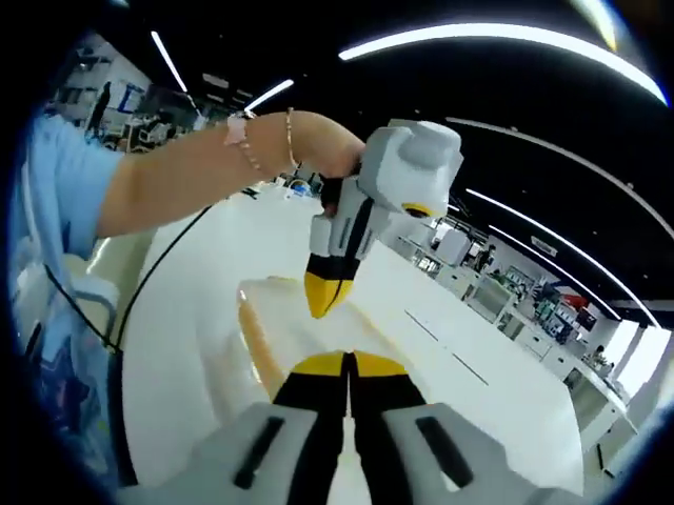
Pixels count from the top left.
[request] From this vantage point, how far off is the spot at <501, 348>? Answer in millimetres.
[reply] 600 millimetres
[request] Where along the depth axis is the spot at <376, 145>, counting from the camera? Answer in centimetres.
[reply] 15.9 centimetres
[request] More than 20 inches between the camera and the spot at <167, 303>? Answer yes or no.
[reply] no
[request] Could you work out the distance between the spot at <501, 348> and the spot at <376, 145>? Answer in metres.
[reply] 0.803 metres
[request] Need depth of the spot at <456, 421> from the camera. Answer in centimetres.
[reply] 4.6 centimetres
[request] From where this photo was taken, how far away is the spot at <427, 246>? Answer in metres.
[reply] 2.849 metres
